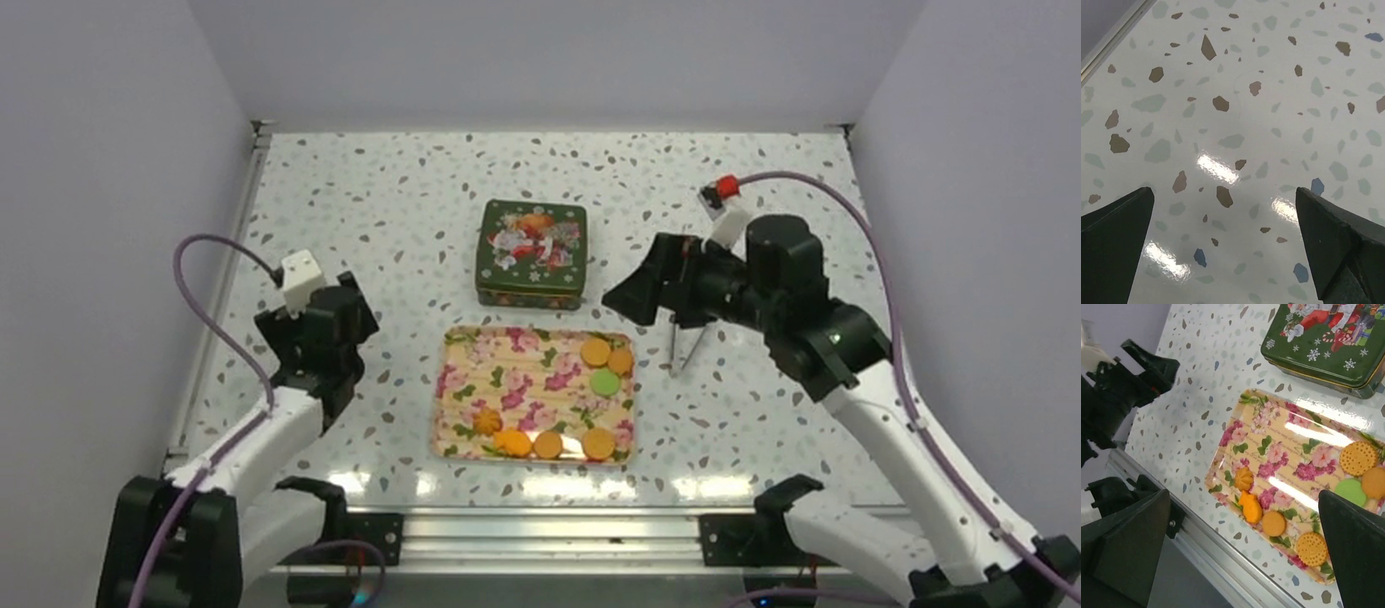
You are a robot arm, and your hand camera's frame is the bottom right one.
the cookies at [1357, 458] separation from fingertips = 24.9 cm
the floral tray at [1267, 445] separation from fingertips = 30.3 cm
